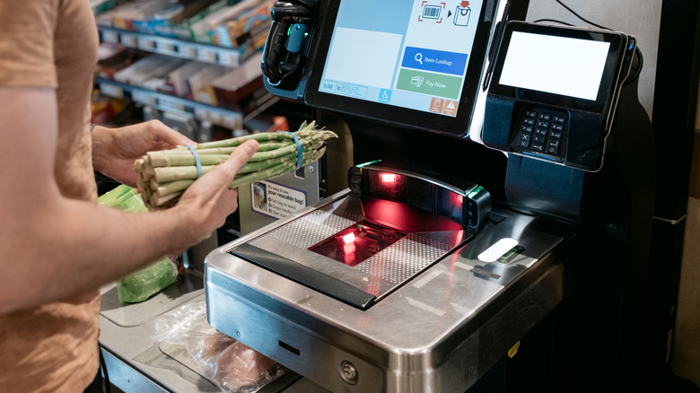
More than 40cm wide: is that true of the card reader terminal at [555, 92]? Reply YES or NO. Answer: NO
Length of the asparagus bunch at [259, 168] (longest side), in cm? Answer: 24
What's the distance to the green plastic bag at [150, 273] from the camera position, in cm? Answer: 159
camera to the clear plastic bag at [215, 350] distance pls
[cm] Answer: 137
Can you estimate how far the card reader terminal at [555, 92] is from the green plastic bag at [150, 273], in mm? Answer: 733
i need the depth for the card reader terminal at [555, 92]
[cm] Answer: 118
